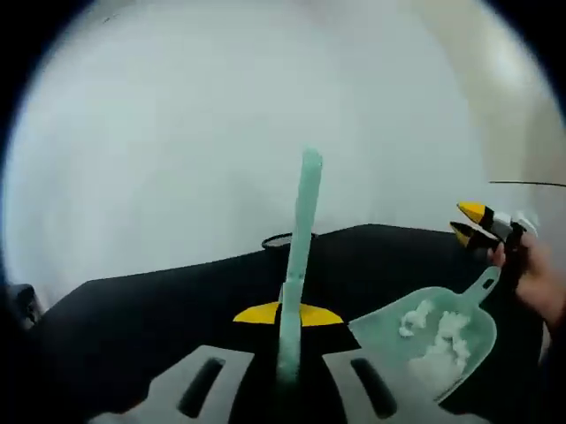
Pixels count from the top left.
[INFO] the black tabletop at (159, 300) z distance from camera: 11.5 in
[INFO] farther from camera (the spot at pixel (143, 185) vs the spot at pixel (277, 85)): The spot at pixel (277, 85)
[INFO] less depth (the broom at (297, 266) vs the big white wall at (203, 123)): The broom
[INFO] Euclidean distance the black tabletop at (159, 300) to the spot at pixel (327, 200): 24.6 in
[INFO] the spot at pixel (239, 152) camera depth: 22.1 in
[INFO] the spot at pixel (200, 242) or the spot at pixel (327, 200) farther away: The spot at pixel (327, 200)
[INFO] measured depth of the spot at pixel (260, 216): 23.9 in
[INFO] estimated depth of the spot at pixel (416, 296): 6.8 in
